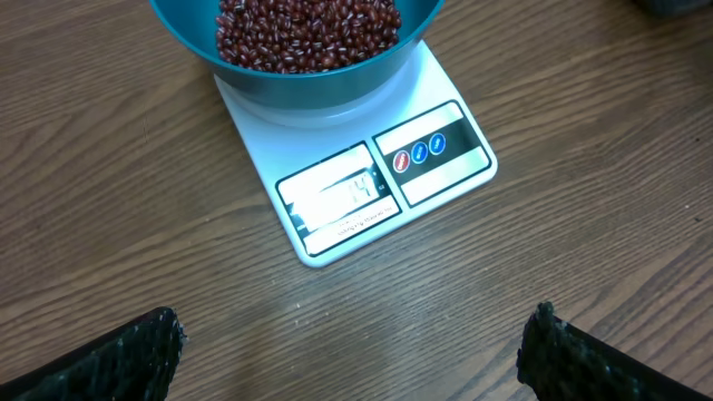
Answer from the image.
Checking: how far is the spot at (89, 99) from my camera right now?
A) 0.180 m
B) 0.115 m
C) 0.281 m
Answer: C
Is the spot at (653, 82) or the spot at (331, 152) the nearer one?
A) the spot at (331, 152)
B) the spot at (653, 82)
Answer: A
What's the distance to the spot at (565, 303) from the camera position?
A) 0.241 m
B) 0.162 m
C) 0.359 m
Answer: A
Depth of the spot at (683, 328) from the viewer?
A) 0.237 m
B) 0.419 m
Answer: A
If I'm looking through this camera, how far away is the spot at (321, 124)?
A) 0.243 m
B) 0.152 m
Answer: A
